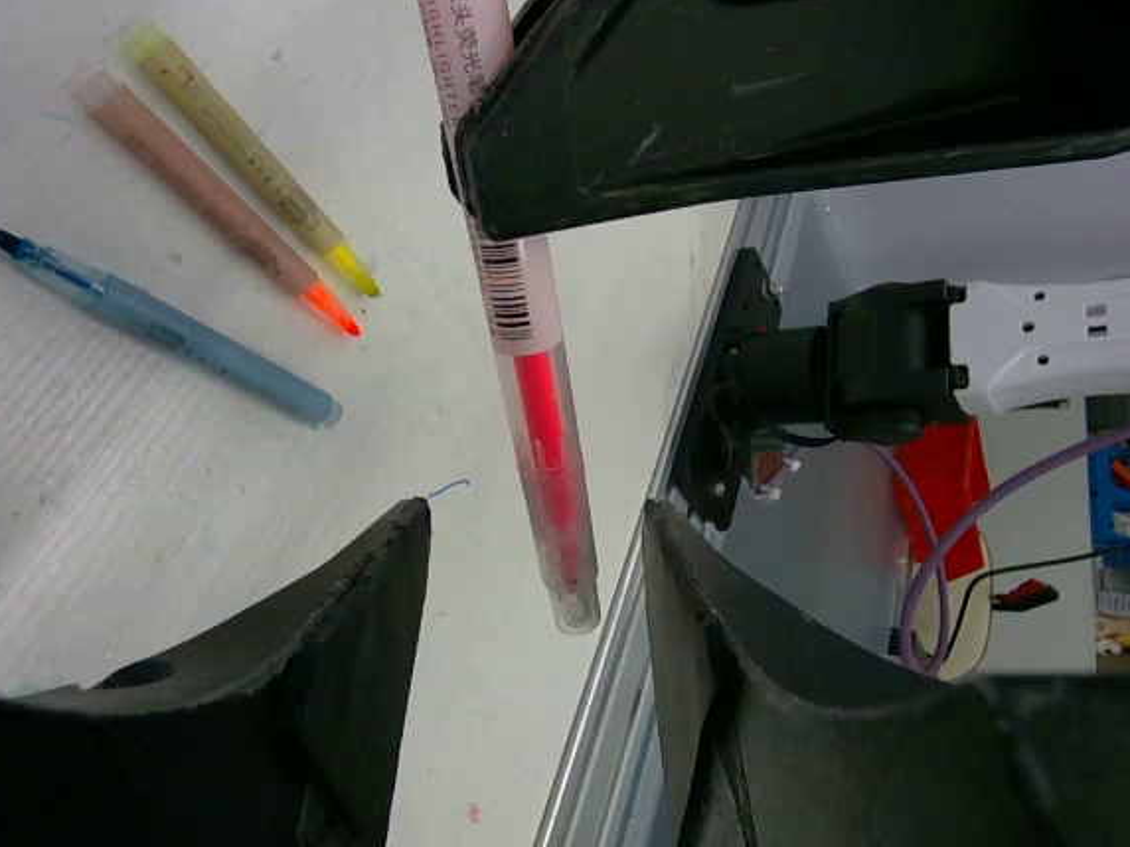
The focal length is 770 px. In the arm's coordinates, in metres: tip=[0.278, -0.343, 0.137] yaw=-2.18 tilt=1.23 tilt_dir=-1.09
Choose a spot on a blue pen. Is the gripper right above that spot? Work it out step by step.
Blue pen: at (91, 289)
Where the gripper would land: (202, 499)
Gap right in the picture ≈ -0.038 m
Gap up in the picture ≈ 0.054 m
Picture right, in the arm's axes = (cos(yaw), sin(yaw)) = (cos(-2.18), sin(-2.18)) = (-0.572, -0.820)
Picture up, in the arm's axes = (-sin(yaw), cos(yaw)) = (0.820, -0.572)
Move = gap right × picture right + gap up × picture up = -0.038 × (-0.572, -0.820) + 0.054 × (0.820, -0.572) = (0.066, 0.000) m
Goal = tip + move = (0.278, -0.343) + (0.066, 0.000) = (0.344, -0.343) m
Distance to move = √(0.066² + 0.000²) = 0.066 m
Lined up (within 0.02 m)? 0.066 ≥ 0.02, so no
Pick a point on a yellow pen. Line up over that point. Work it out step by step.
Yellow pen: at (153, 48)
Where the gripper would land: (202, 499)
Gap right in the picture ≈ -0.029 m
Gap up in the picture ≈ 0.126 m
Picture right, in the arm's axes = (cos(yaw), sin(yaw)) = (cos(-2.18), sin(-2.18)) = (-0.572, -0.820)
Picture up, in the arm's axes = (-sin(yaw), cos(yaw)) = (0.820, -0.572)
Move = gap right × picture right + gap up × picture up = -0.029 × (-0.572, -0.820) + 0.126 × (0.820, -0.572) = (0.120, -0.048) m
Goal = tip + move = (0.278, -0.343) + (0.120, -0.048) = (0.398, -0.391) m
Distance to move = √(0.120² + (-0.048)²) = 0.129 m
Lined up before moving (within 0.02 m)? 0.129 ≥ 0.02, so no
